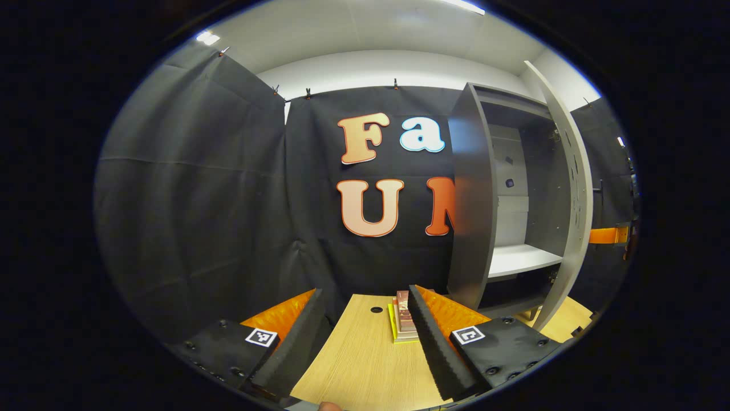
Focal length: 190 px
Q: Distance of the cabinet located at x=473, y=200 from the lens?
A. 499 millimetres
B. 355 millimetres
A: A
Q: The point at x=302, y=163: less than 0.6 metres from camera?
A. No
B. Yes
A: A
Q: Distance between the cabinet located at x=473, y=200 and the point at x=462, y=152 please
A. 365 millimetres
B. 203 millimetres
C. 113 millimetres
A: B
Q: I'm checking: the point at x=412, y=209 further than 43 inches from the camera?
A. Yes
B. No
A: B
